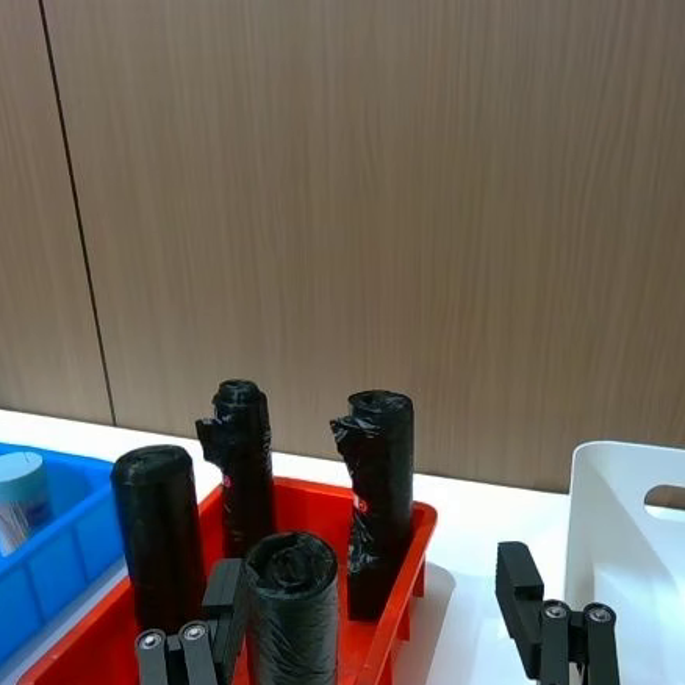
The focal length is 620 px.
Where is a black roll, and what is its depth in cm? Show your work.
Location: (152, 477)
Edge pixels: (123, 545), (199, 535)
Span in the image = √((199 - 123)² + (545 - 535)²) = 77 px
Real span ≈ 4.2 cm
Distance = focal length × real span / span in the image = 620 × 4.2 / 77 = 33.8 cm
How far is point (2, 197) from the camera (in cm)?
68.8
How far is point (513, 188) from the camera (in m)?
0.523
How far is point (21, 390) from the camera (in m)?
0.786
